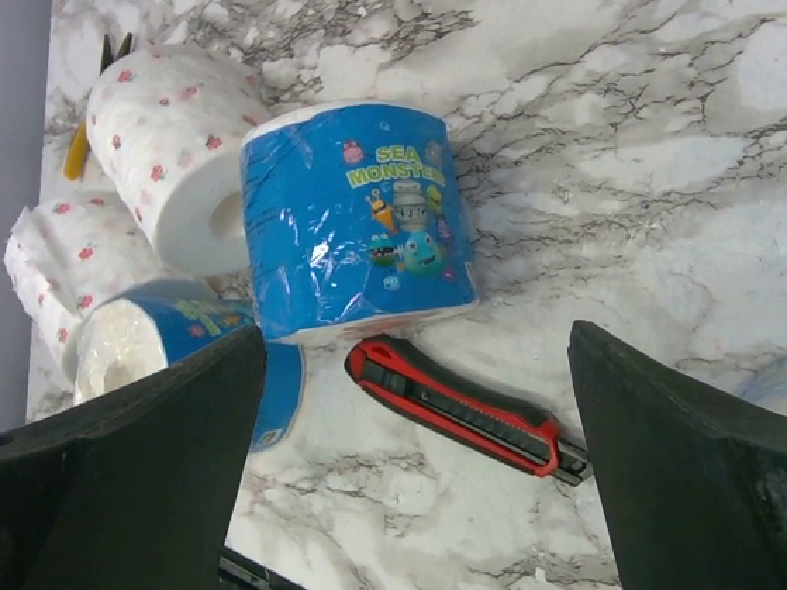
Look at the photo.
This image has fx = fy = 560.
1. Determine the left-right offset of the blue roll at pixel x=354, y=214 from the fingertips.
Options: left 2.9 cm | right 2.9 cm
left 2.9 cm
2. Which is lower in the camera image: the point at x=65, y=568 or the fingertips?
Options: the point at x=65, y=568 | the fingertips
the point at x=65, y=568
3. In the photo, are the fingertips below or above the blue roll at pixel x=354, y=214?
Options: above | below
below
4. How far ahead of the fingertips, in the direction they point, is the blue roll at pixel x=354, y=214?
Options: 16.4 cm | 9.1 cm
9.1 cm
